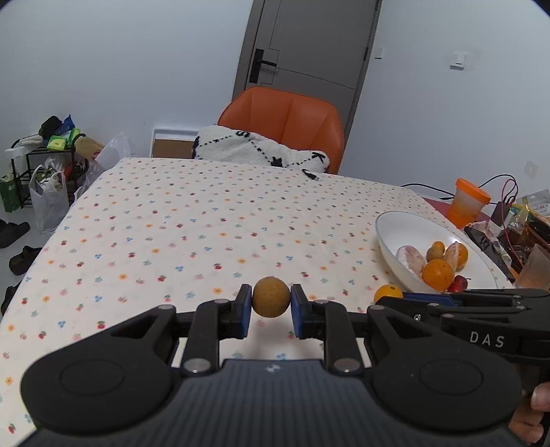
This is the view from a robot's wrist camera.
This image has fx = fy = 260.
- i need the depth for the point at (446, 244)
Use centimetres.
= 34.6
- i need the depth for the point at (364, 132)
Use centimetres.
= 159.0
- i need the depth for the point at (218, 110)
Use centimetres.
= 151.7
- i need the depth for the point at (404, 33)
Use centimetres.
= 108.0
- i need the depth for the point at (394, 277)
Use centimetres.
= 28.6
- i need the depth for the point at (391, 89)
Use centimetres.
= 129.6
